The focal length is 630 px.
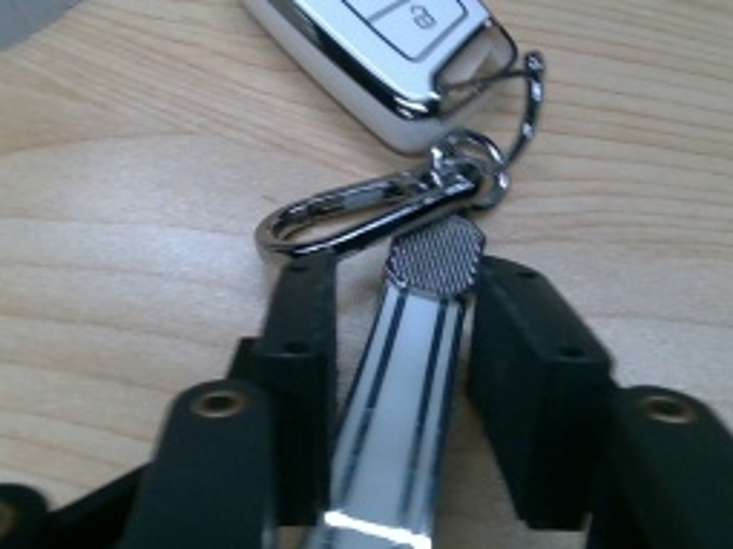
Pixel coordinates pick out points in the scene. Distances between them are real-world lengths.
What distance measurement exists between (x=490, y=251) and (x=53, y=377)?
0.08 m

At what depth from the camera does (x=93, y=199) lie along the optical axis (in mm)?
123

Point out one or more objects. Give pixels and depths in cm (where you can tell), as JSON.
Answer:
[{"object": "white car key", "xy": [372, 21], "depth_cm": 12.5}, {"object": "striped metal strap", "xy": [395, 386], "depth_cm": 8.5}, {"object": "silver clip", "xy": [352, 214]}]

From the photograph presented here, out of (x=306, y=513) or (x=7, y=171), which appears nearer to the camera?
(x=306, y=513)

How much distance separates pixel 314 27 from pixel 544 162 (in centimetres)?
5.5

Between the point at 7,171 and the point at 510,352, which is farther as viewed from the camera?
the point at 7,171

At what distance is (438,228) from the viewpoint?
10.4cm

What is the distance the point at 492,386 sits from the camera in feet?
0.28

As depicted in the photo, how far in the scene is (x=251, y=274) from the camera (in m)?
0.12

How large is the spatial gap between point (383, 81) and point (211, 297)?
2.07 inches

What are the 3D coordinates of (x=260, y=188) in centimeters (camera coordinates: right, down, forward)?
(-2.1, -1.7, 12.6)

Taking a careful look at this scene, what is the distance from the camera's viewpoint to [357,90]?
125mm

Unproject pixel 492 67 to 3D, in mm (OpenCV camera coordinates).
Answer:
(26, -42, 129)

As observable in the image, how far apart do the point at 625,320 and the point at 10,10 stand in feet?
0.47

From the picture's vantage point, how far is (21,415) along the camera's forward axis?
0.344ft

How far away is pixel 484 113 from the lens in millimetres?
137

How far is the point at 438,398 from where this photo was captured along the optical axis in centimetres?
8.4

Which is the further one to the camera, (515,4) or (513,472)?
(515,4)
